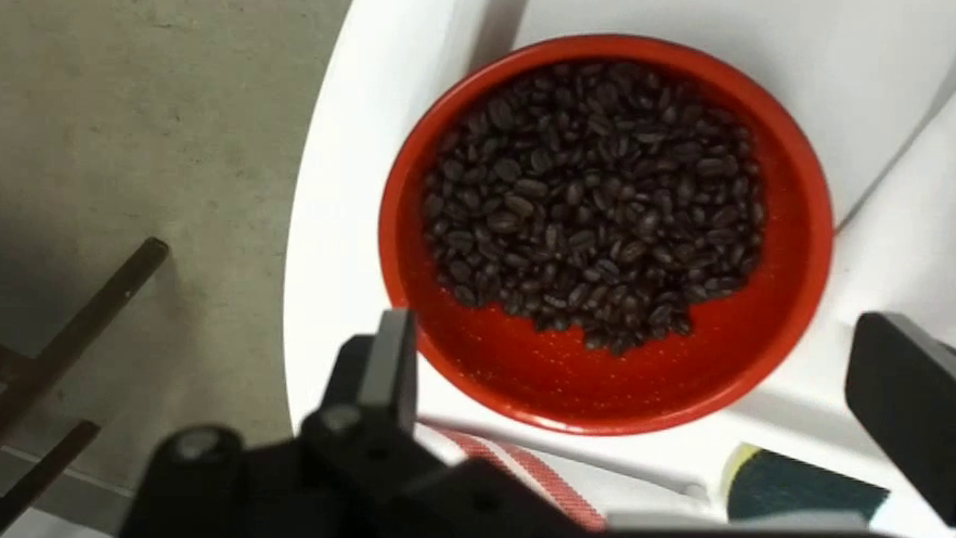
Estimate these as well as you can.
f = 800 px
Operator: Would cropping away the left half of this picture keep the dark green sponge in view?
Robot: Yes.
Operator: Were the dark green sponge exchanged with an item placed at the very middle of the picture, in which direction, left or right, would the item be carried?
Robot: Right.
